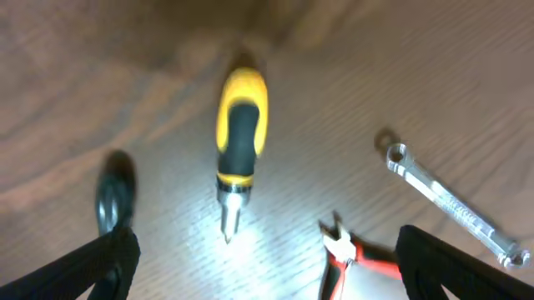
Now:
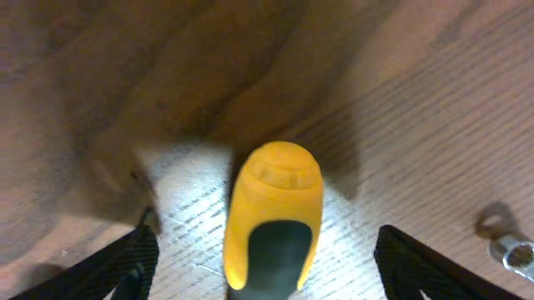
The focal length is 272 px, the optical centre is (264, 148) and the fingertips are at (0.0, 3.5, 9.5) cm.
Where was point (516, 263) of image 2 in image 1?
[395, 161]
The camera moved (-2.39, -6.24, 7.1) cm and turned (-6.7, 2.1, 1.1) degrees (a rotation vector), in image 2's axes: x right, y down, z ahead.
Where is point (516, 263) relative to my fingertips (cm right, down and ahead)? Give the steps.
Match in image 1: (395, 161)
Lens distortion: small
With the camera's turn undone = (395, 161) rotated by (6.7, -2.1, -1.1) degrees = (383, 127)
Parallax in y = 127 − 263 = -136 px
Pixels from centre = 127 − 148 = -21 px
Depth = (focal length × move down − pixels from centre × move ahead) ÷ parallax = (272 × (-6.24) − (-21) × 7.1) ÷ (-136) = (-1697.28 − (-149.1)) ÷ (-136) = -1548.18 ÷ (-136) = 11.4 cm
Right of the camera ≈ 10.7 cm
Down from the camera ≈ 4.9 cm
From the fingertips = (right, down, depth) − fingertips = (10.7, 4.9, 11.4) − (0.0, 3.5, 9.5) = (10.7, 1.4, 1.9) cm
Between the fingers? no
